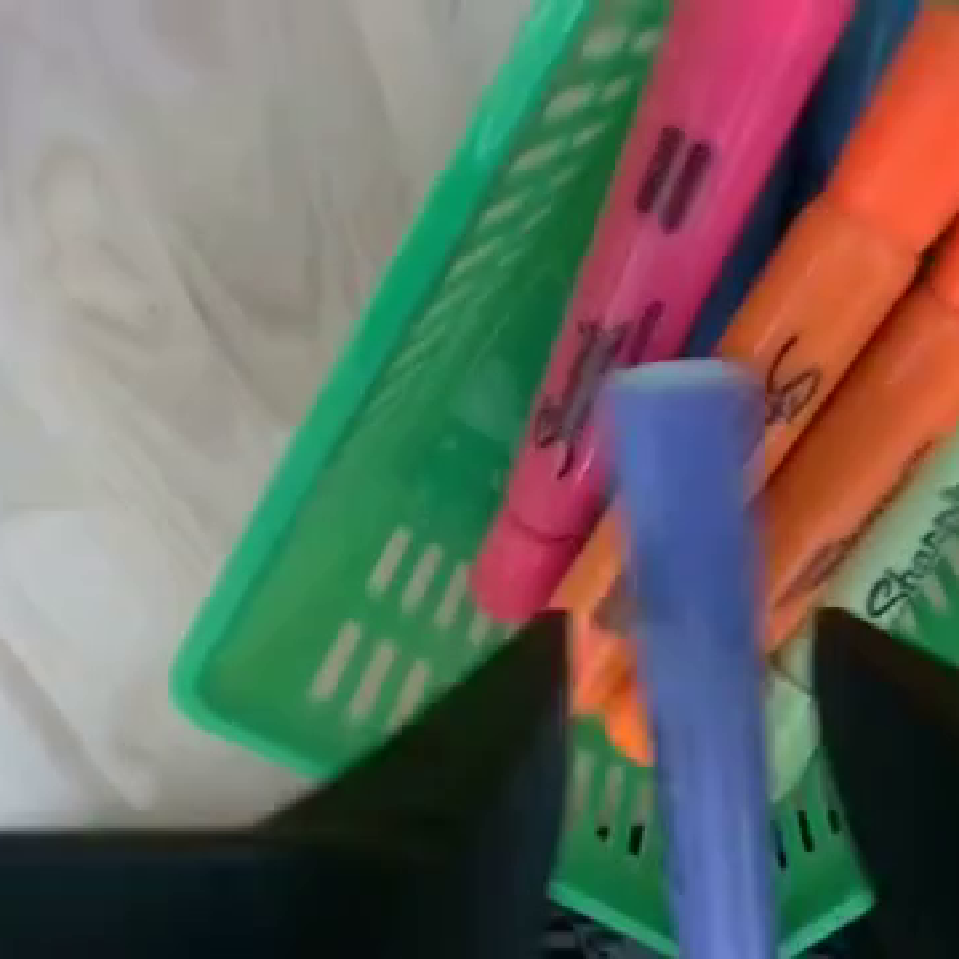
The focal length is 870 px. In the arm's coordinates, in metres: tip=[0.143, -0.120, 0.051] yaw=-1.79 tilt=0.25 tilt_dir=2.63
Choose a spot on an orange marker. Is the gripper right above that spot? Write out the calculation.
Orange marker: at (816, 328)
Going straight down, the gripper lands at: (680, 427)
Gap right in the picture ≈ 0.013 m
Gap up in the picture ≈ 0.037 m
Picture right, in the arm's axes = (cos(yaw), sin(yaw)) = (cos(-1.79), sin(-1.79)) = (-0.217, -0.976)
Picture up, in the arm's axes = (-sin(yaw), cos(yaw)) = (0.976, -0.217)
Move = gap right · picture right + gap up · picture up = 0.013 · (-0.217, -0.976) + 0.037 · (0.976, -0.217) = (0.033, -0.021) m
New position = tip + move = (0.143, -0.120) + (0.033, -0.021) = (0.176, -0.141) m
Length of the move = √(0.033² + (-0.021)²) = 0.039 m
Lined up (within 0.02 m)? 0.039 ≥ 0.02, so no
